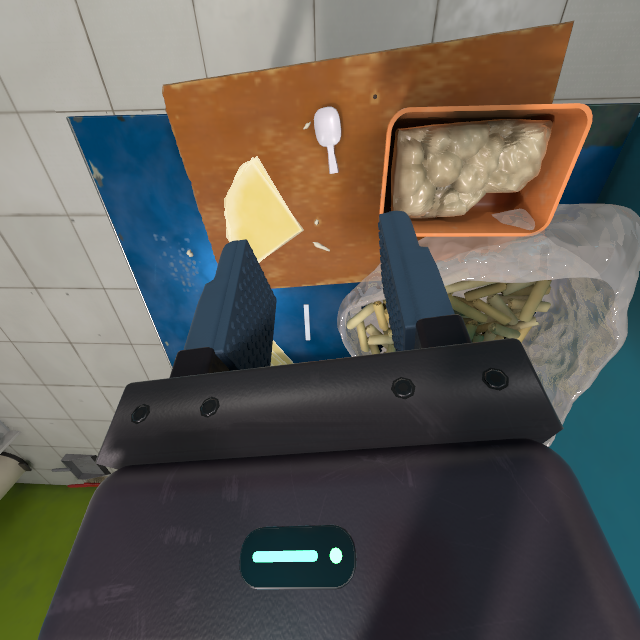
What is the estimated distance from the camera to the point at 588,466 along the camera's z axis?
11.71 inches

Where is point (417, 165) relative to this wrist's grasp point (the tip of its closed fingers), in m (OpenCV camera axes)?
(0.071, -0.089, 0.091)

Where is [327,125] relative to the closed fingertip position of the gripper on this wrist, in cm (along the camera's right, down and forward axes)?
(0.6, -13.3, 11.4)

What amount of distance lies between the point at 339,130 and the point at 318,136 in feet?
0.058

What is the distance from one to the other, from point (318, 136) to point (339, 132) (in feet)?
0.057

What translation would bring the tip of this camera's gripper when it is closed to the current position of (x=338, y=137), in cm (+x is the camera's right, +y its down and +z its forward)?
(1.5, -12.5, 11.7)

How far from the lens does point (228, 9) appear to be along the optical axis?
29.56 inches

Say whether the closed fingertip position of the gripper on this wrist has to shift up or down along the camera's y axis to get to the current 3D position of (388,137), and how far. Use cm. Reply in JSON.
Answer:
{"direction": "up", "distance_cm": 10.0}

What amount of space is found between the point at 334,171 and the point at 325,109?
0.148 feet

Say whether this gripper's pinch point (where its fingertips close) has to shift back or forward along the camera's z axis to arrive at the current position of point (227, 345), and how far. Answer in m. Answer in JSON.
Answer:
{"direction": "back", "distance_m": 0.040}

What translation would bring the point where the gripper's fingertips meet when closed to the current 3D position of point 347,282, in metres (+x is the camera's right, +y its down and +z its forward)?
(0.030, -0.016, 0.197)

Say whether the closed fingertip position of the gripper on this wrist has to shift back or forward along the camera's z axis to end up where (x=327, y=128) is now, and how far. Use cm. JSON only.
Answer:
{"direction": "forward", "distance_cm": 11.6}

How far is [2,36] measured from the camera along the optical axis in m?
0.804

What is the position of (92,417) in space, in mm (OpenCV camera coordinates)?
(-1342, 575, 1775)

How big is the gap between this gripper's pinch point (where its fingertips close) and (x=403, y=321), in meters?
0.059

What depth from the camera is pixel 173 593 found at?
4.9cm

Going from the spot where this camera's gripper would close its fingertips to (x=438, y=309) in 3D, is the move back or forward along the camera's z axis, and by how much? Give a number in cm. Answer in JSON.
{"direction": "back", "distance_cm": 5.0}

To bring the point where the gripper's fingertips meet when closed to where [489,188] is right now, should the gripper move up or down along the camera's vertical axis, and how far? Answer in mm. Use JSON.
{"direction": "up", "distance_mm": 74}

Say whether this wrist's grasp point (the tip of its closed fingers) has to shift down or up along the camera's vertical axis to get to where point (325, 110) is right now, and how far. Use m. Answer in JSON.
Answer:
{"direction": "up", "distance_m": 0.139}

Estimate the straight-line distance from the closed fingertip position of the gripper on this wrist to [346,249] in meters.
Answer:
0.183
